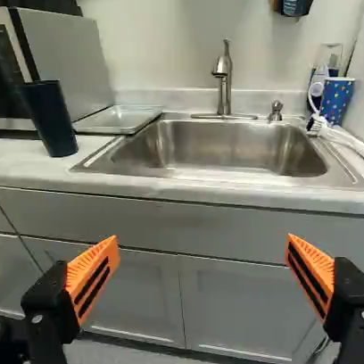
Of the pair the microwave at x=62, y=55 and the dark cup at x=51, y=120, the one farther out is the microwave.
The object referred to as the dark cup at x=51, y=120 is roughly 170 mm long.
